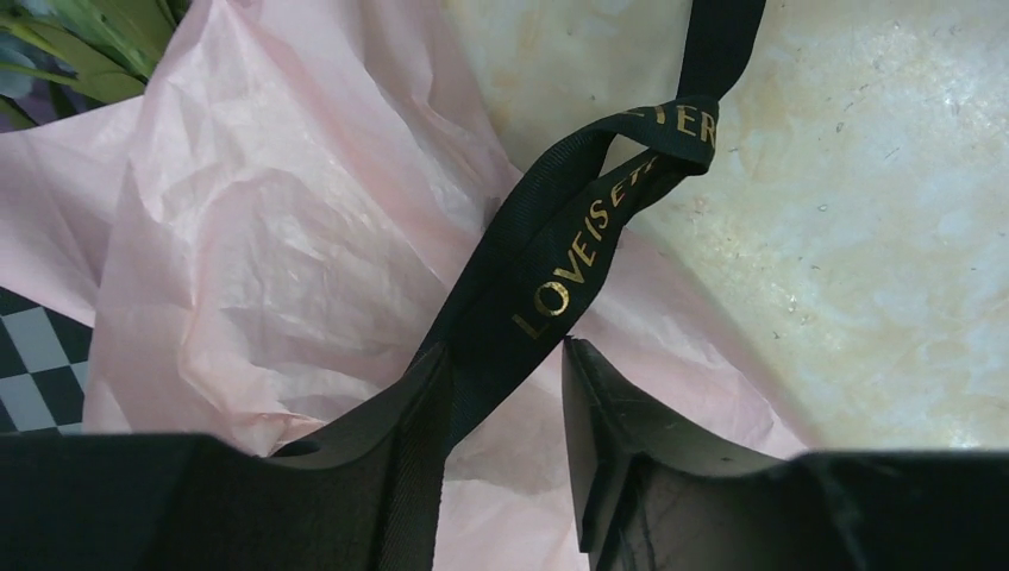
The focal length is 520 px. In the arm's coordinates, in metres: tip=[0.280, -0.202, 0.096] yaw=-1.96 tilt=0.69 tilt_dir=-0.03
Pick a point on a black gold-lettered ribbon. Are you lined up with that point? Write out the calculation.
Black gold-lettered ribbon: pixel (527, 288)
Going straight down, the gripper lands at: (513, 352)
Offset right in the image: about 0.006 m
Offset up in the image: about 0.021 m
Image right, in the arm's axes = (cos(yaw), sin(yaw)) = (cos(-1.96), sin(-1.96)) = (-0.379, -0.925)
Image up, in the arm's axes = (-sin(yaw), cos(yaw)) = (0.925, -0.379)
Move = offset right * image right + offset up * image up = 0.006 * (-0.379, -0.925) + 0.021 * (0.925, -0.379) = (0.017, -0.014) m
New position = tip + move = (0.280, -0.202) + (0.017, -0.014) = (0.297, -0.216) m
Distance to move = sqrt(0.017^2 + (-0.014)^2) = 0.022 m
Lined up (within 0.02 m)? 0.022 >= 0.02, so no
